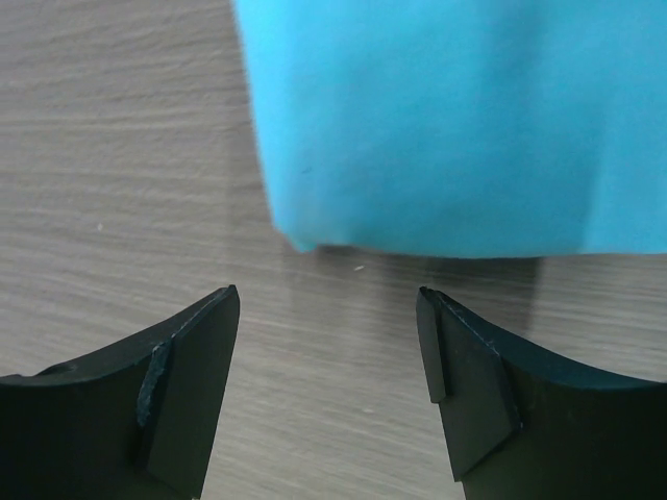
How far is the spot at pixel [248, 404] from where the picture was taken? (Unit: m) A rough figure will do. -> Around 0.20m
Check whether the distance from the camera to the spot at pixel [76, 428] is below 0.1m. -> Yes
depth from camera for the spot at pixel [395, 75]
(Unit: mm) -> Around 113mm
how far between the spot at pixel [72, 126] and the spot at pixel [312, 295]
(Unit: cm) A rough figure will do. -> Around 17cm
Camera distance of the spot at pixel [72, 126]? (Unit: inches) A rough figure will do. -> Around 9in
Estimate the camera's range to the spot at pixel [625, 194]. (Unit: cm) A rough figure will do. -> Around 11cm
